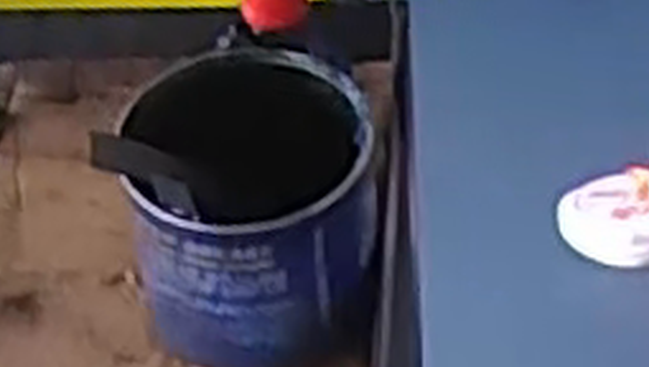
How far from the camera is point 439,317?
175.8 cm

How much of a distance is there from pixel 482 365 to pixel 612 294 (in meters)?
0.160

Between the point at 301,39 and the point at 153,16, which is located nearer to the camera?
the point at 301,39

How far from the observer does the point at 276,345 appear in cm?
65.4

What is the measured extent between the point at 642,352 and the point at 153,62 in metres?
1.117

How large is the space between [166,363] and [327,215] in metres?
0.114

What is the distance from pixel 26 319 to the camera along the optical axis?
2.314ft

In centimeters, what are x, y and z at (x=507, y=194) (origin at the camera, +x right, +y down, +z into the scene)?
(19.5, 1.2, 175.0)

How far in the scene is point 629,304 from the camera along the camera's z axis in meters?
1.773

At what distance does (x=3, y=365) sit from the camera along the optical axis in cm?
69.1

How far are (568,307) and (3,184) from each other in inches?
43.68

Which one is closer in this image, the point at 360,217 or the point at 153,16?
the point at 360,217

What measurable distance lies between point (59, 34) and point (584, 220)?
1021 millimetres

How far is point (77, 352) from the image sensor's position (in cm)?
68.5

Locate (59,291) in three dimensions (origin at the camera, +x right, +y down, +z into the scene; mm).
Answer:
(-117, 48, 717)

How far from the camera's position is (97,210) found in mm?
740

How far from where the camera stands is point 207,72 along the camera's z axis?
2.201ft

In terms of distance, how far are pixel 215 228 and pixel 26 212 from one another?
170mm

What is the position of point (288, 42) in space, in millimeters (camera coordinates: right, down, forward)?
(-15, -58, 666)

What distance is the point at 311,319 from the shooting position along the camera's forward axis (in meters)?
0.645
